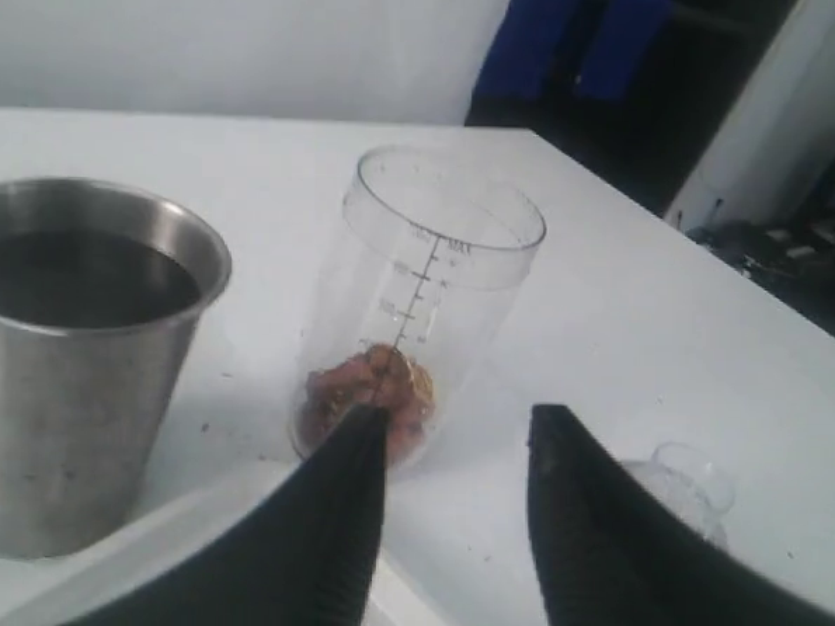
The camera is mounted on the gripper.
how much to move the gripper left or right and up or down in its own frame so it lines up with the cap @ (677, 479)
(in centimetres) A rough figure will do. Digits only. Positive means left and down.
(-10, 14)
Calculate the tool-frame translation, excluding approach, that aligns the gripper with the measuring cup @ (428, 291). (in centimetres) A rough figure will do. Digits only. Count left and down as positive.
(1, 4)
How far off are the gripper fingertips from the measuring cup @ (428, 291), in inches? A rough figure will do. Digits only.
6
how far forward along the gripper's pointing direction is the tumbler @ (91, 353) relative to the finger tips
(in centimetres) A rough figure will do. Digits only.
8
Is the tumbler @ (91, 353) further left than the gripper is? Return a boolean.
True
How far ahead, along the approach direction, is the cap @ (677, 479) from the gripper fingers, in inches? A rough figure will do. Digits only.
6
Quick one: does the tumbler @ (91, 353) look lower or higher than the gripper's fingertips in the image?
Higher
